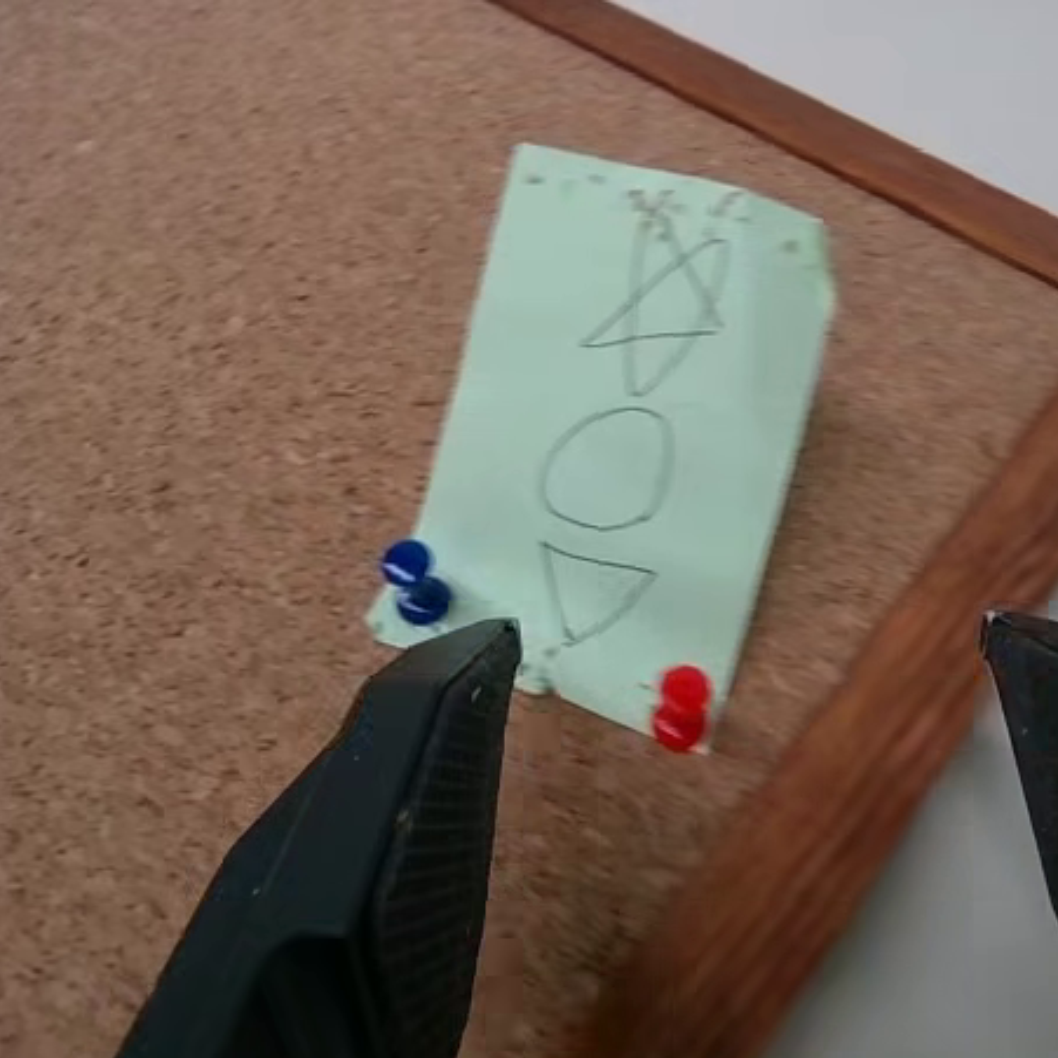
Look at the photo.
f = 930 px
Which is further into the scene, the green note at (629, 493) or the red pushpin at (679, 707)? -> The green note.
how wide would u say the green note at (629, 493) is
[inches] Don't use digits. -> Two inches.
Could you tell me how long the green note at (629, 493) is in the real world in inches? Don't use digits. -> Three inches.
Tell me how far into the scene the blue pushpin at (411, 580) sits, measured from the camera. [inches] Don't use digits. -> Five inches.
